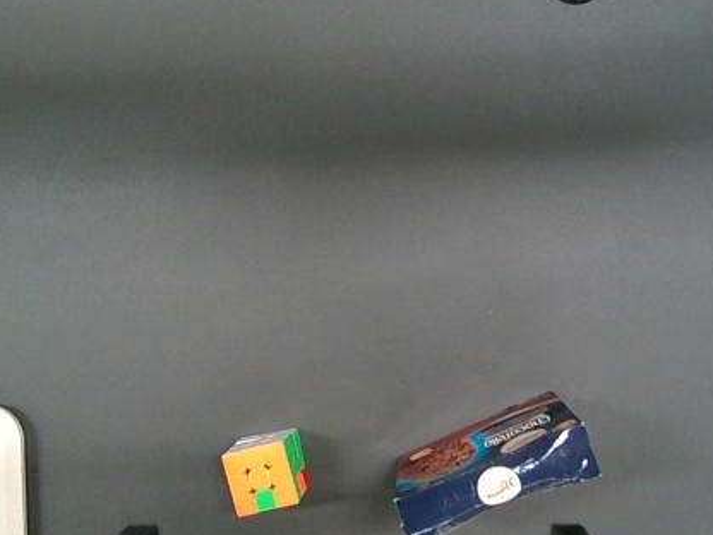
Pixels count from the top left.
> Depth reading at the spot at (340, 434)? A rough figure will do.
621 millimetres
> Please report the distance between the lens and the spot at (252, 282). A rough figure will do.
628 millimetres
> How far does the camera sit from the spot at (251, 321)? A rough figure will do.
627 millimetres
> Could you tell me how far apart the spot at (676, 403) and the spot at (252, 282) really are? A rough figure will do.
401 millimetres
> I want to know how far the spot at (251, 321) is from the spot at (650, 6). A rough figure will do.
455 millimetres
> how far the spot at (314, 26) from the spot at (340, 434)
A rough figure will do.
371 millimetres
